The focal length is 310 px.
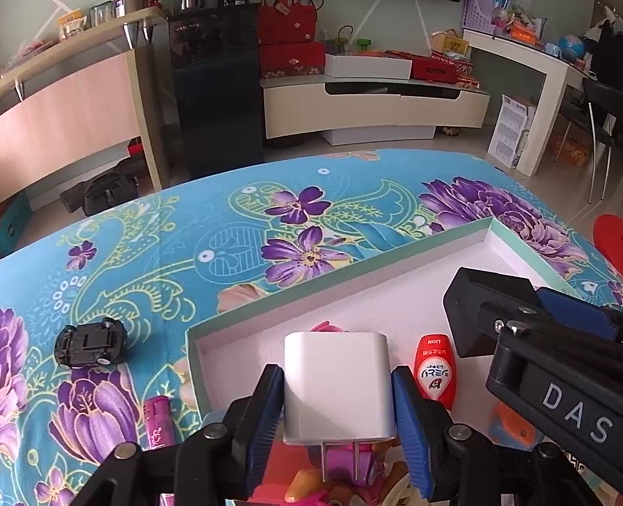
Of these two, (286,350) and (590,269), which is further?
(590,269)

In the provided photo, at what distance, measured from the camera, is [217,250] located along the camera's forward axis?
275 millimetres

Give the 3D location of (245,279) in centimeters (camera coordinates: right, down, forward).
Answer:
(-5.5, 2.1, 25.2)

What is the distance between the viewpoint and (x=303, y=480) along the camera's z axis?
101 millimetres

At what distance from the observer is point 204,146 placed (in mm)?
1130

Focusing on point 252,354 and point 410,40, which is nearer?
point 252,354

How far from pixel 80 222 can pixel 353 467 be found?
411 mm

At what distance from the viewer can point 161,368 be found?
0.632ft

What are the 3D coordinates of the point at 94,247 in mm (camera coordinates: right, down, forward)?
(-236, -14, 279)

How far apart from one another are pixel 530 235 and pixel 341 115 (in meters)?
1.161

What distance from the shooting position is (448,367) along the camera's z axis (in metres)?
0.165

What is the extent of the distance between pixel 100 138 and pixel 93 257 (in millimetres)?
1166

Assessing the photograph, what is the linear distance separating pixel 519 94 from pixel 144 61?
96.33 inches

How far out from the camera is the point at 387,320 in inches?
8.59

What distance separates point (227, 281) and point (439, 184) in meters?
0.272

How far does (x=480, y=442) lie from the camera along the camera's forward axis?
0.060 m

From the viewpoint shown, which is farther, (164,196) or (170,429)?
(164,196)

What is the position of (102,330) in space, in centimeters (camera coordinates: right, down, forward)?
(-15.9, 5.2, 19.0)

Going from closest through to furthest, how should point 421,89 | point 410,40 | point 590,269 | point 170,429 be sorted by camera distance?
point 170,429
point 590,269
point 421,89
point 410,40

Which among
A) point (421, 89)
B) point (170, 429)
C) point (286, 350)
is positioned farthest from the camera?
point (421, 89)

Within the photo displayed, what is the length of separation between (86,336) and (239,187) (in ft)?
0.742

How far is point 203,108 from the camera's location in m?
1.033

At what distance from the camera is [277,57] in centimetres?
116.7
